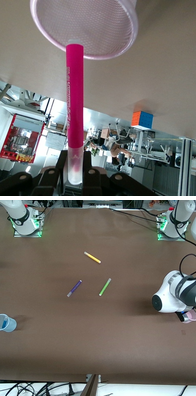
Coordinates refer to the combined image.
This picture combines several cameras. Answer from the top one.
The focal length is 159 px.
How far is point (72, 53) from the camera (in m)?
0.129
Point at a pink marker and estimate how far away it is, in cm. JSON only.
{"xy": [74, 102], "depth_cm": 13.2}
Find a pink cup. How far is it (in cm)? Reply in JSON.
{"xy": [84, 26], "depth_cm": 17.5}
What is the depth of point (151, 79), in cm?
36.6
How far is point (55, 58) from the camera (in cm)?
38.8
